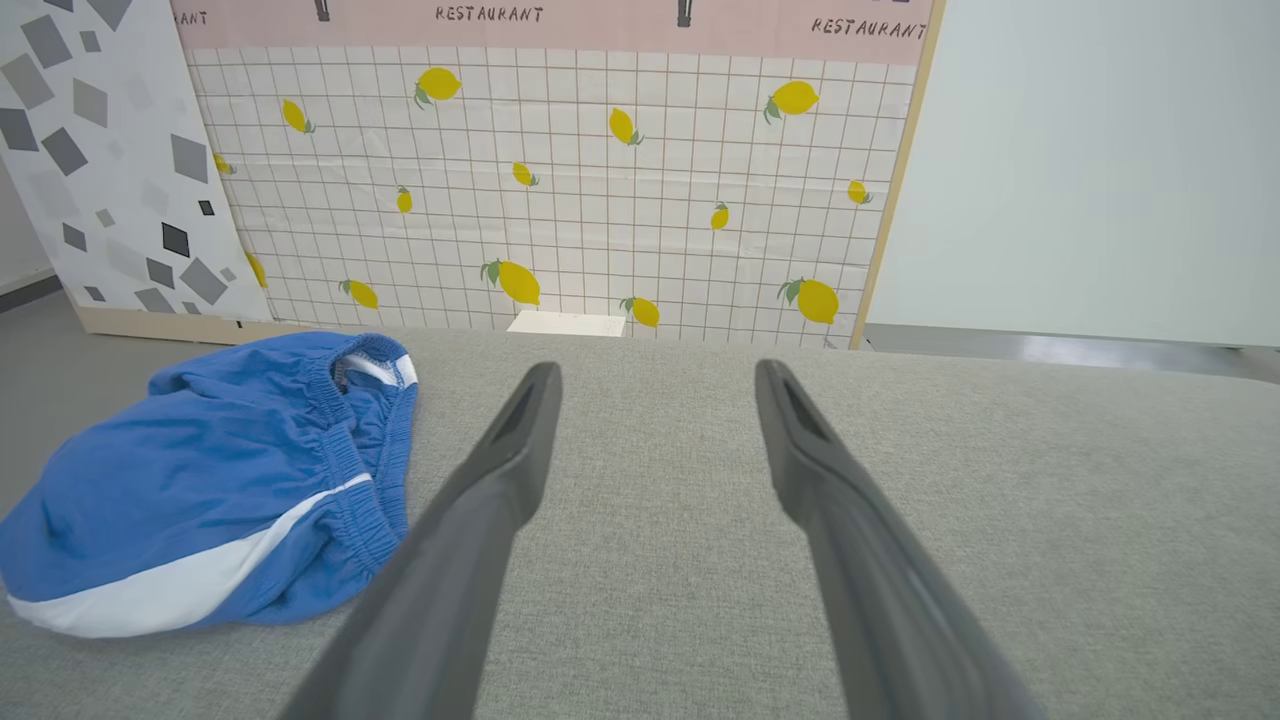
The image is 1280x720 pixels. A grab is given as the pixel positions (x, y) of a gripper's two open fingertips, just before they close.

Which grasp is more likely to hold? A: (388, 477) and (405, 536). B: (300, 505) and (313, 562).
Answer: B

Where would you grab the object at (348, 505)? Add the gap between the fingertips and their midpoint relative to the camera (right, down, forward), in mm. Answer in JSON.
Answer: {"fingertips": [[292, 493], [315, 578]], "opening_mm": 67, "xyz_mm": [-156, 90, 222]}

